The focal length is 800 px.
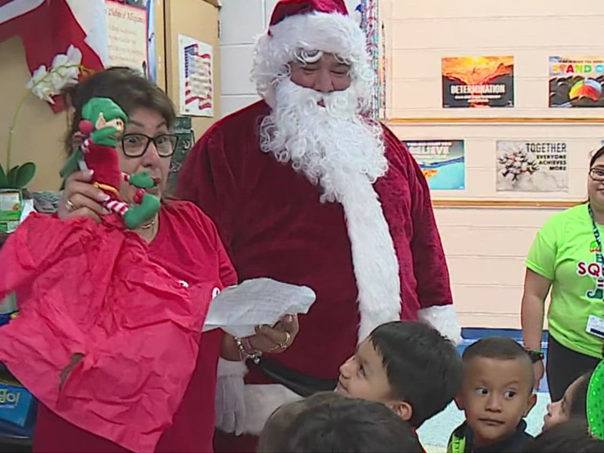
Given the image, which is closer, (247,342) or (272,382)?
(247,342)

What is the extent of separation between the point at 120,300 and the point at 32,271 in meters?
0.13

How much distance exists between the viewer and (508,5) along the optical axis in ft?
15.9

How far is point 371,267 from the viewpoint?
191 cm

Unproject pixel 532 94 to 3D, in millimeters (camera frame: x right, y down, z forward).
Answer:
(1407, -807, 4878)

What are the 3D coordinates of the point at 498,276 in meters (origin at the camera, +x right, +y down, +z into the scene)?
(1.24, 0.31, 5.02)

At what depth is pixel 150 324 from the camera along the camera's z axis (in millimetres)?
1145

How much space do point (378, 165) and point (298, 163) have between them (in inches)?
8.2

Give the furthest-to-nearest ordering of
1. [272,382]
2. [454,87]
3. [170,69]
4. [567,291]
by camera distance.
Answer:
[454,87], [170,69], [567,291], [272,382]

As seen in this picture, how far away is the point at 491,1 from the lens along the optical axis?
4.86m

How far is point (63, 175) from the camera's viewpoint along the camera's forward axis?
122cm

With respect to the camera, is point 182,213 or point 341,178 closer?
point 182,213

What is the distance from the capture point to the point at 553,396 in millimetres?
2518

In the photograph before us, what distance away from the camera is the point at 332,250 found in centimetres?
192

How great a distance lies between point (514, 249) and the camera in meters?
4.97

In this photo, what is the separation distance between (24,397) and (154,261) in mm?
1064

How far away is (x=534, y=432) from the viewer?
3155mm

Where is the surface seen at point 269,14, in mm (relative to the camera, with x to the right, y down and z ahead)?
(-135, -873, 3310)

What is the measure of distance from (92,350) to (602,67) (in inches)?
171

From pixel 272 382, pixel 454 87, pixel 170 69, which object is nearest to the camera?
pixel 272 382

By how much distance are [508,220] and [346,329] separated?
3.27 m

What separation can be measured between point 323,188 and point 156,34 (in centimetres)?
133

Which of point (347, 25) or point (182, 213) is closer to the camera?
point (182, 213)
